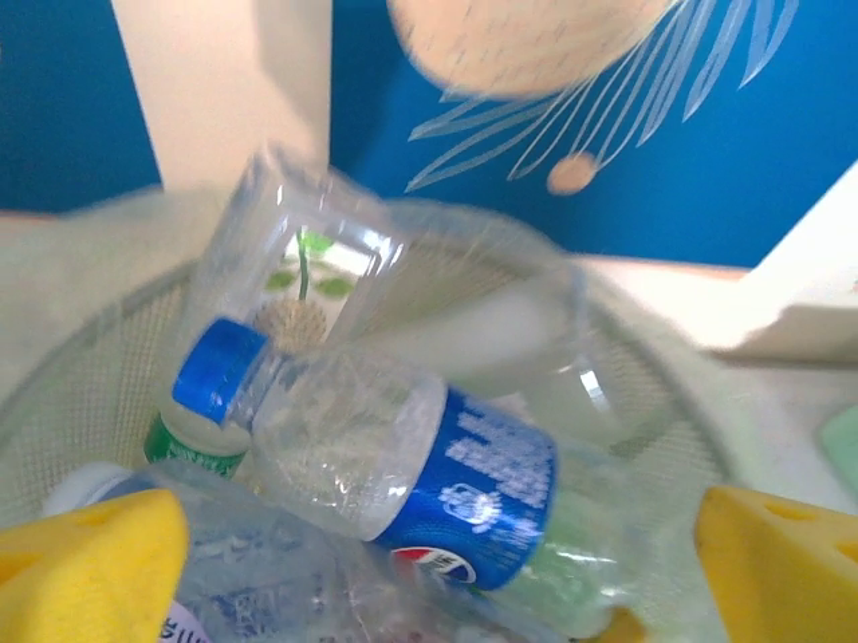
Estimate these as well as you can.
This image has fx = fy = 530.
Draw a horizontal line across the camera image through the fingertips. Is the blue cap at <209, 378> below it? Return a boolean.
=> false
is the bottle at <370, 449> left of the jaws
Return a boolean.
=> true
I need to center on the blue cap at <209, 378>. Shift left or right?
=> left
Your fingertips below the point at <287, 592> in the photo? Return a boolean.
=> false
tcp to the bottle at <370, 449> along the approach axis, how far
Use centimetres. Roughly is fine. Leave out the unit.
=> 5
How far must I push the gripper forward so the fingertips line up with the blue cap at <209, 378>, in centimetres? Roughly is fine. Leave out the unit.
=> 6
